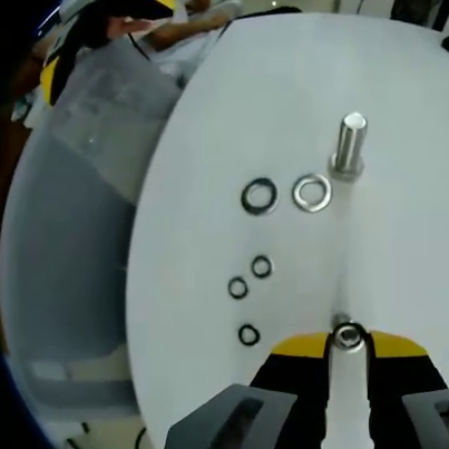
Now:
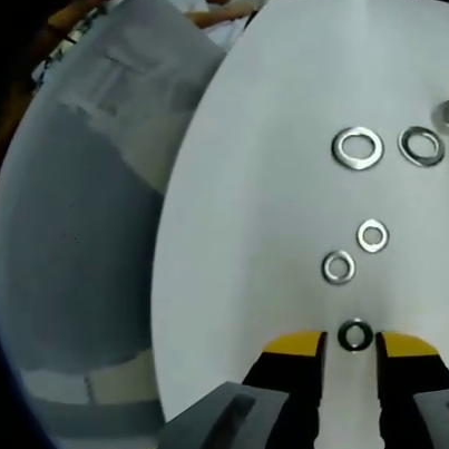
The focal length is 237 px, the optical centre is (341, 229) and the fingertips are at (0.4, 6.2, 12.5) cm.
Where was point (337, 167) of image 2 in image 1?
[243, 212]
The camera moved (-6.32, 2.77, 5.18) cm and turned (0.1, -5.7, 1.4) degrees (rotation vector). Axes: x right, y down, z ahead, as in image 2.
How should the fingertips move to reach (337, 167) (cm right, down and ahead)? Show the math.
Match in image 1: (243, 212)
Lens distortion: too large to triangulate
Estimated depth ≈ 14.9 cm
Right of the camera = (x - centre x) × depth / focal length = (337 - 341) × 14.9 / 237 = -0.3 cm
Down from the camera = (y - centre y) × depth / focal length = (167 - 229) × 14.9 / 237 = -3.9 cm
Offset = (right, down, depth) - fingertips = (-0.3, -3.9, 14.9) - (0.4, 6.2, 12.5) = (-0.7, -10.1, 2.4) cm
Between the fingers? no
